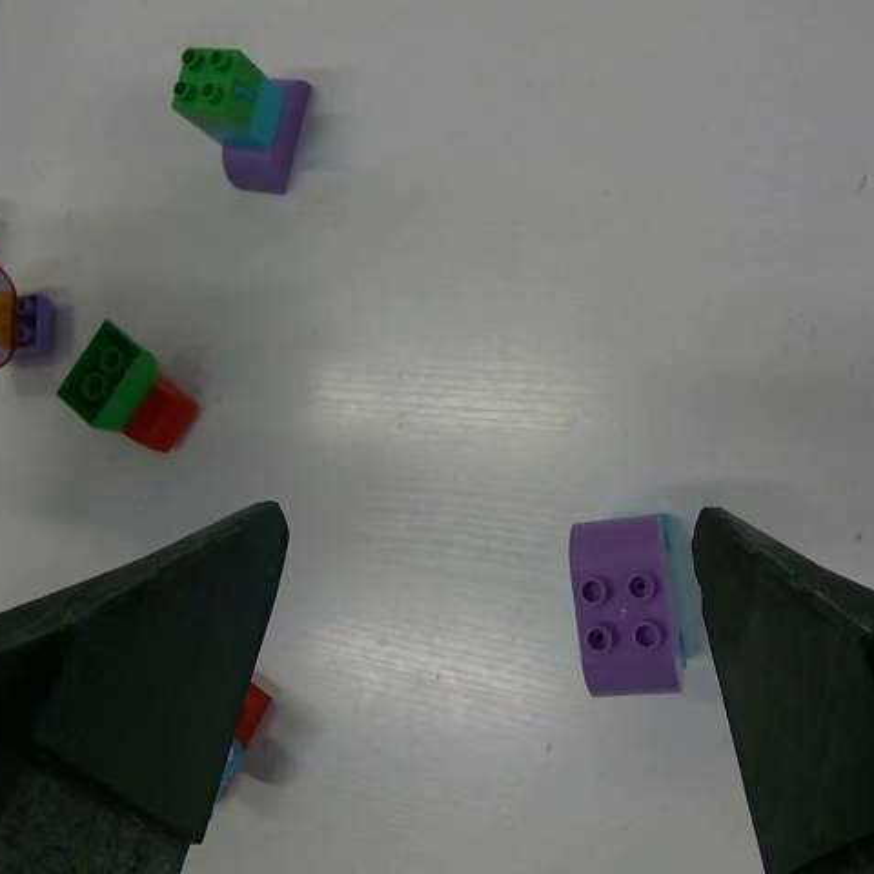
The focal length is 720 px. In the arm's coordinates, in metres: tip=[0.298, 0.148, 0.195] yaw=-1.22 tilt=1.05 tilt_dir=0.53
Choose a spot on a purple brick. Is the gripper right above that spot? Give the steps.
Purple brick: pixel (625, 569)
Spot straight below the gripper: (591, 529)
Error right in the image: about 0.013 m
Error up in the image: about -0.013 m
Image right, in the arm's axes = (cos(yaw), sin(yaw)) = (cos(-1.22), sin(-1.22)) = (0.344, -0.939)
Image up, in the arm's axes = (-sin(yaw), cos(yaw)) = (0.939, 0.344)
Move = error right * image right + error up * image up = 0.013 * (0.344, -0.939) + (-0.013) * (0.939, 0.344) = (-0.008, -0.017) m
Target = tip + move = (0.298, 0.148) + (-0.008, -0.017) = (0.290, 0.131) m
Length of the move = sqrt((-0.008)^2 + (-0.017)^2) = 0.019 m
Lined up (within 0.02 m)? 0.019 < 0.02, so yes
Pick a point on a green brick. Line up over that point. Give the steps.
Green brick: pixel (110, 377)
Spot straight below the gripper: (591, 529)
Error right in the image: about -0.251 m
Error up in the image: about 0.077 m
Image right, in the arm's axes = (cos(yaw), sin(yaw)) = (cos(-1.22), sin(-1.22)) = (0.344, -0.939)
Image up, in the arm's axes = (-sin(yaw), cos(yaw)) = (0.939, 0.344)
Move = error right * image right + error up * image up = -0.251 * (0.344, -0.939) + 0.077 * (0.939, 0.344) = (-0.014, 0.262) m
Target = tip + move = (0.298, 0.148) + (-0.014, 0.262) = (0.284, 0.410) m
Length of the move = sqrt((-0.014)^2 + 0.262^2) = 0.262 m
Lined up before moving (within 0.02 m)? 0.262 >= 0.02, so no
